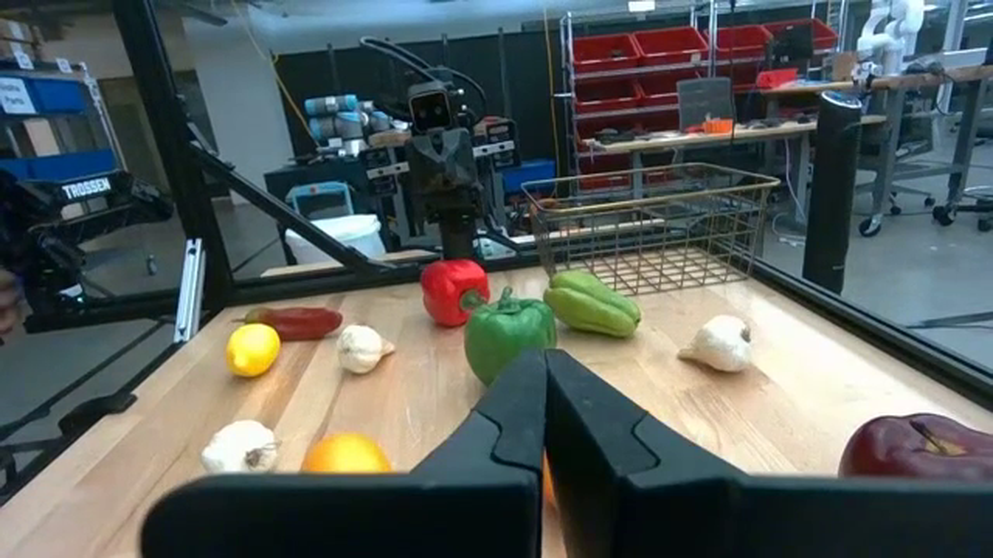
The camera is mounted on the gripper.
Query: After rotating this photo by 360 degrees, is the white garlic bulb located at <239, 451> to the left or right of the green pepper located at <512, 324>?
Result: Left.
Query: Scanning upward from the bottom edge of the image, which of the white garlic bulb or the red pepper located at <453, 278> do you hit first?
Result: The white garlic bulb.
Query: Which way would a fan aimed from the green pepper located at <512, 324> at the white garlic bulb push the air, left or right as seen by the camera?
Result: Left.
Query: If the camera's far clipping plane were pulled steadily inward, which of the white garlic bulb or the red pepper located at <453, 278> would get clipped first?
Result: The red pepper.
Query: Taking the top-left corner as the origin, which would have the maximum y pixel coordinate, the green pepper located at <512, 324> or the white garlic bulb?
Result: The white garlic bulb.
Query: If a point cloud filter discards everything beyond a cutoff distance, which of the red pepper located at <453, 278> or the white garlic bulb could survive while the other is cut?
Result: The white garlic bulb.
